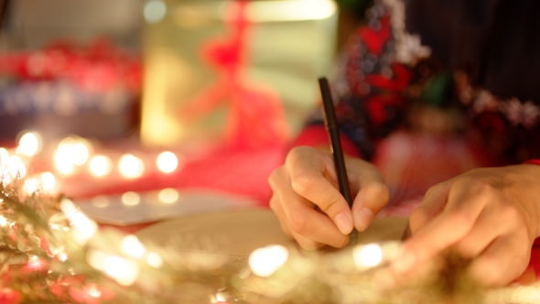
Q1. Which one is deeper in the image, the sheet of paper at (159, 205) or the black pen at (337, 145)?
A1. The sheet of paper

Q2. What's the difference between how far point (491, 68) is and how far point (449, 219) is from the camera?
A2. 28.5 cm

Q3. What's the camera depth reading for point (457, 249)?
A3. 48.4 cm

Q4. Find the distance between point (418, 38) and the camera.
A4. 86.4 cm

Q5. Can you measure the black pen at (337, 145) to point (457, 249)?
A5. 15.0 cm

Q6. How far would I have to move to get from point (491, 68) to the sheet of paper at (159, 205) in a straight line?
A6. 34.6 cm

